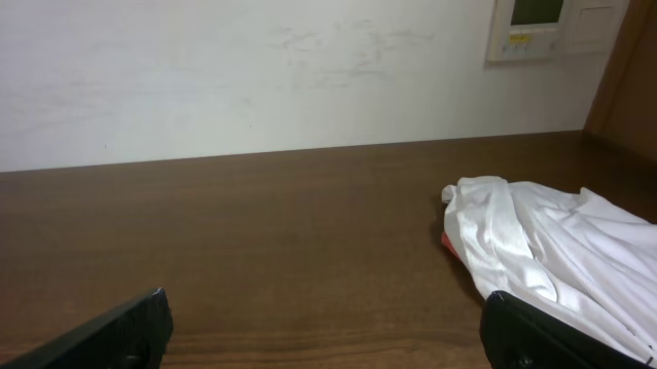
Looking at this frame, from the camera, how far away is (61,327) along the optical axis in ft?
0.98

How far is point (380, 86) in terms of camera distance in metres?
0.58

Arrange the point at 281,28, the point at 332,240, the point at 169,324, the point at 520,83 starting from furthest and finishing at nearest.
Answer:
the point at 520,83 → the point at 281,28 → the point at 332,240 → the point at 169,324

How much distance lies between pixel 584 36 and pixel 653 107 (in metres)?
0.16

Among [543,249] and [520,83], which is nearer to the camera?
[543,249]

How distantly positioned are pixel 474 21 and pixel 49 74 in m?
0.69

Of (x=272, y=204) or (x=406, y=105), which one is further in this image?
(x=406, y=105)

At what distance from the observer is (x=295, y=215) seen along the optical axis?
0.44 meters

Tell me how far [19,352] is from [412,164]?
51.5cm

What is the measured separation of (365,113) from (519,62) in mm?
283

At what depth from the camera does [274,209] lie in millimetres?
455

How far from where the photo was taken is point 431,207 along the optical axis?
1.454 ft

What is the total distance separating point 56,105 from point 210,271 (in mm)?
446

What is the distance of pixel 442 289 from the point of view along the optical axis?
0.32 m

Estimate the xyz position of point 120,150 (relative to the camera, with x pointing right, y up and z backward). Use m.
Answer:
(-0.376, 0.061, -0.597)

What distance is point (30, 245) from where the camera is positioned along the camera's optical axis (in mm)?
410

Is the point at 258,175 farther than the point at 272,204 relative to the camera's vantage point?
Yes

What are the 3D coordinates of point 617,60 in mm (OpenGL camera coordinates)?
(509, 219, -586)

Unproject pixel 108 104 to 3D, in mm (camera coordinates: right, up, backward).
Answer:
(-372, 136, -557)

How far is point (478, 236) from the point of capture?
329 mm

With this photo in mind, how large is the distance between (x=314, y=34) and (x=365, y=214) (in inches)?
12.02

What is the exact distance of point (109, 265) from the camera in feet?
1.21

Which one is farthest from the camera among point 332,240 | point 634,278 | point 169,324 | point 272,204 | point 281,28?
point 281,28
